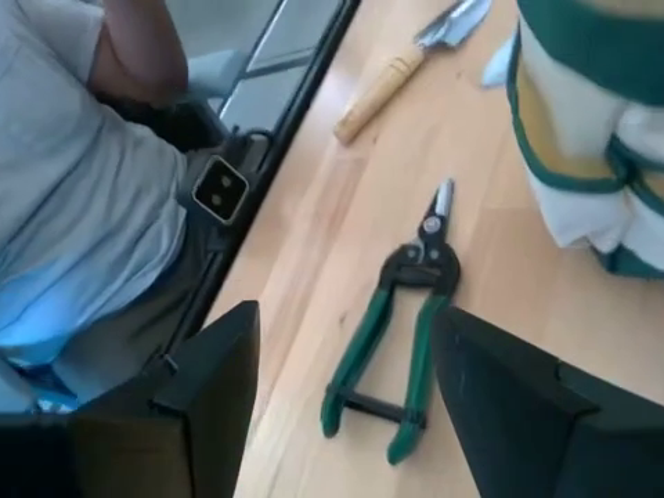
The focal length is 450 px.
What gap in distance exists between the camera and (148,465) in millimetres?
47

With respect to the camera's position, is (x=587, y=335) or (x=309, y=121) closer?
(x=587, y=335)

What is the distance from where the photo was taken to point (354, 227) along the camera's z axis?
31.1 centimetres

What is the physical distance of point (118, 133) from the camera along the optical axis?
0.468m

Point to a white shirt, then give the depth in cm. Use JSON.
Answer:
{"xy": [32, 180], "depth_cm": 41.1}

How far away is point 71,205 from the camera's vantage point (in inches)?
17.11

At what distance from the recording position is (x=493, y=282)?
0.240m

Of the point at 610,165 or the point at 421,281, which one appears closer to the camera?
the point at 610,165

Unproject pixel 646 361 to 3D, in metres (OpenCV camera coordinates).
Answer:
(0.128, 0.046, 0.189)

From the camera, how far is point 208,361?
0.072 m

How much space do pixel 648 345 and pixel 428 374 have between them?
3.62 inches

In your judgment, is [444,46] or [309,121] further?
[309,121]

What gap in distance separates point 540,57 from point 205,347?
0.127 metres

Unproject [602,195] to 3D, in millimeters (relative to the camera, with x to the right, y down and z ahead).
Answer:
(89, -18, 152)

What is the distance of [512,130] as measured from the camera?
282 mm

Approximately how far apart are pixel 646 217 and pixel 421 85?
0.738 feet

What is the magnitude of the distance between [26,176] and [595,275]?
464 millimetres

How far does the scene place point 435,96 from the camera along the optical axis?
33.4 centimetres
